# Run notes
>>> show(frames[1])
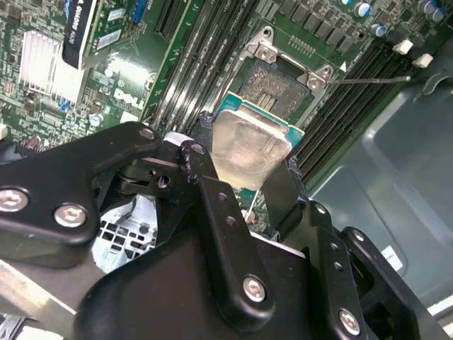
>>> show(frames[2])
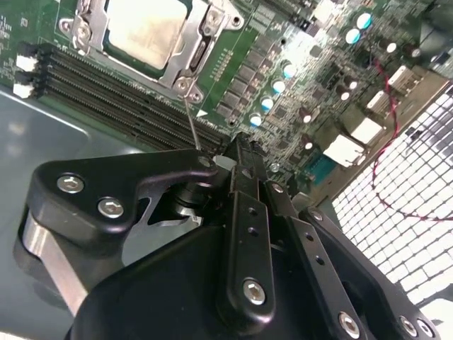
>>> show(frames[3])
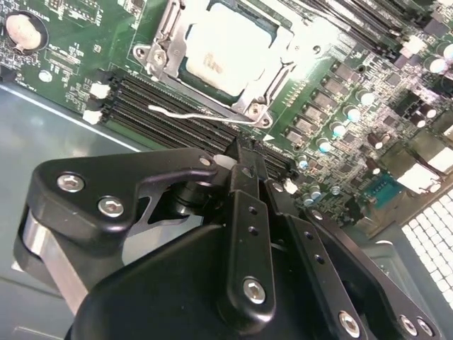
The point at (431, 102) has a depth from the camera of 0.18 metres.
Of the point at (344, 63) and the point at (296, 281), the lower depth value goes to the point at (296, 281).
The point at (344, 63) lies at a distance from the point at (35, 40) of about 0.19 metres.
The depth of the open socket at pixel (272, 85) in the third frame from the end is 0.22 metres.
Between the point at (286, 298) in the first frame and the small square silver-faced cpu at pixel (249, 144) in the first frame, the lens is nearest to the point at (286, 298) in the first frame.
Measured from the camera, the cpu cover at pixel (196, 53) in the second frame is 0.18 metres away.
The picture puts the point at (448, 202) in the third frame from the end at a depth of 0.16 metres.
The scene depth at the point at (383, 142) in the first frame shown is 0.23 metres.
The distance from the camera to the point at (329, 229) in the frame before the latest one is 0.11 metres.
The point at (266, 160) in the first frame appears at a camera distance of 0.15 metres.
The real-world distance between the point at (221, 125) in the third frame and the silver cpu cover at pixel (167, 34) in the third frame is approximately 0.07 metres.
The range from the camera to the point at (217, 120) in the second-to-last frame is 0.21 metres.
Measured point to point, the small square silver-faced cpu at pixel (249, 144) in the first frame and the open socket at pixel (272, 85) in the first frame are 0.10 metres apart.
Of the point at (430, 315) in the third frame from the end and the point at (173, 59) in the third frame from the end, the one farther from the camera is the point at (173, 59) in the third frame from the end.
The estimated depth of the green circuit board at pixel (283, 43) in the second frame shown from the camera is 0.18 metres.
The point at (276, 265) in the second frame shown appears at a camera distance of 0.08 metres.
